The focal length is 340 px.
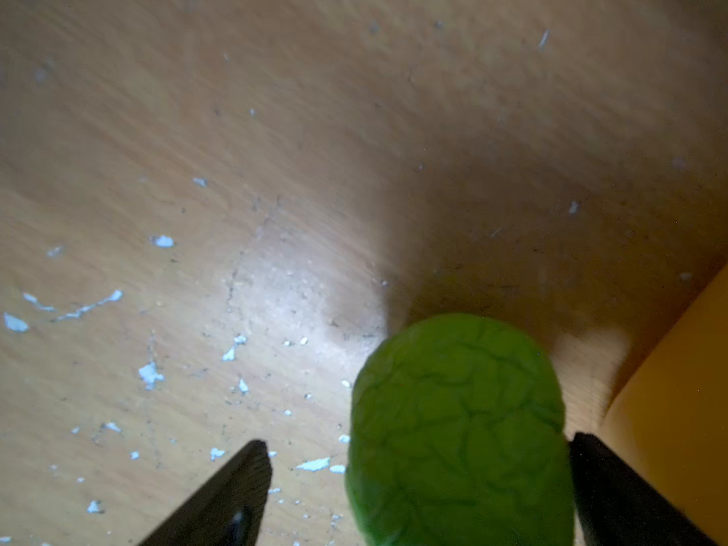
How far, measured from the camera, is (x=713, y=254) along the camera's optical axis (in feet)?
0.32

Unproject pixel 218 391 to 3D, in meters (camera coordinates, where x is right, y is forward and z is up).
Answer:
(-0.057, 0.146, -0.044)

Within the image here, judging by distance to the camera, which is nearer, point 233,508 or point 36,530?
point 233,508

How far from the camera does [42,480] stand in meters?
0.18

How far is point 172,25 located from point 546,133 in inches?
4.49

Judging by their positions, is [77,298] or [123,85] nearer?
[123,85]

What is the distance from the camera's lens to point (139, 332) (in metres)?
0.14

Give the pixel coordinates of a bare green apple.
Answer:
(458, 434)

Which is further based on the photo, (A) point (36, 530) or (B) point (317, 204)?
(A) point (36, 530)

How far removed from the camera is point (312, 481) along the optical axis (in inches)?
6.11

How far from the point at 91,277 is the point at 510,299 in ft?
0.49

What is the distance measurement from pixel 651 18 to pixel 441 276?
0.09 metres

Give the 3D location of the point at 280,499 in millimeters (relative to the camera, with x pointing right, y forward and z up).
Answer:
(-36, 161, -95)

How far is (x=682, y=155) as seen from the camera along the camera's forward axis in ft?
0.30

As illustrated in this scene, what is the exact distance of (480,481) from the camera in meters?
0.07

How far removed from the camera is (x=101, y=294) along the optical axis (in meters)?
0.14

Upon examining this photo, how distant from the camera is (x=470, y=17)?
90mm
